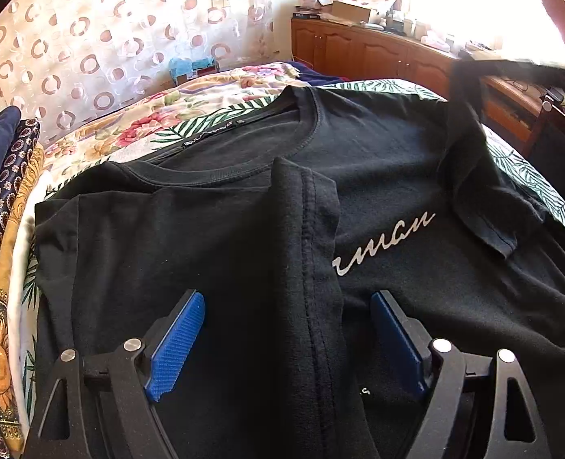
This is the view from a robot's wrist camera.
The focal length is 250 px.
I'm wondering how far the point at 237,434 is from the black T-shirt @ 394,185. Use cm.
That's roughly 17.7 centimetres.
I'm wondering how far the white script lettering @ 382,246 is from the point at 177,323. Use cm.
That's roughly 11.0 centimetres.
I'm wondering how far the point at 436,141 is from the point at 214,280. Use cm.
That's roughly 23.6 centimetres.
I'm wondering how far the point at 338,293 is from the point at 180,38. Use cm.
That's roughly 187.5 centimetres.
